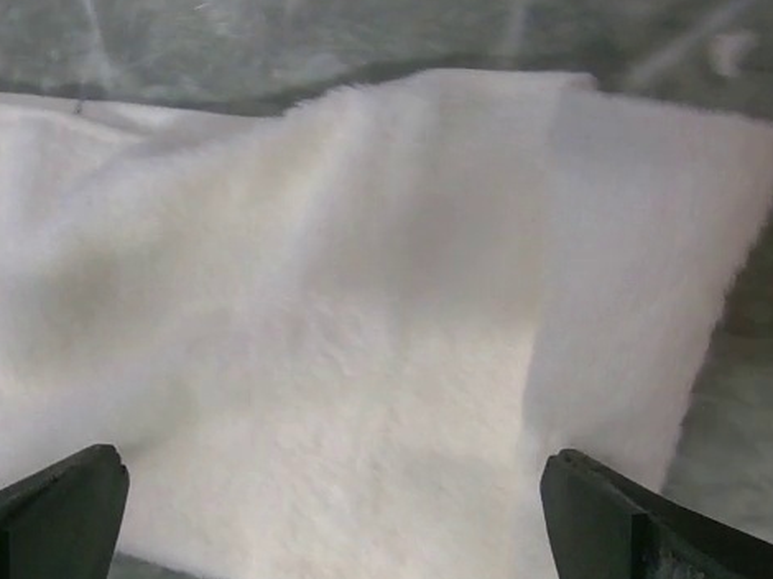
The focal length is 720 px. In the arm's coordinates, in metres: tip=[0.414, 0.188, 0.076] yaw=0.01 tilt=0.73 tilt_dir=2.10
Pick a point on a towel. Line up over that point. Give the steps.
Towel: pixel (354, 298)
Spot straight below the gripper: (412, 405)
Gap right in the image ≈ -0.016 m
Gap up in the image ≈ 0.028 m
Image right, in the arm's axes = (cos(yaw), sin(yaw)) = (cos(0.01), sin(0.01)) = (1.000, 0.010)
Image up, in the arm's axes = (-sin(yaw), cos(yaw)) = (-0.010, 1.000)
Move = gap right * image right + gap up * image up = -0.016 * (1.000, 0.010) + 0.028 * (-0.010, 1.000) = (-0.016, 0.028) m
Target = tip + move = (0.414, 0.188) + (-0.016, 0.028) = (0.398, 0.216) m
Length of the move = sqrt((-0.016)^2 + 0.028^2) = 0.032 m
Lined up to begin with (within 0.02 m)? 0.032 >= 0.02, so no
